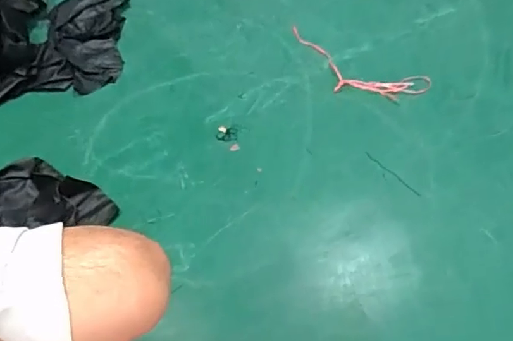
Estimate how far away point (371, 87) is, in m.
1.13
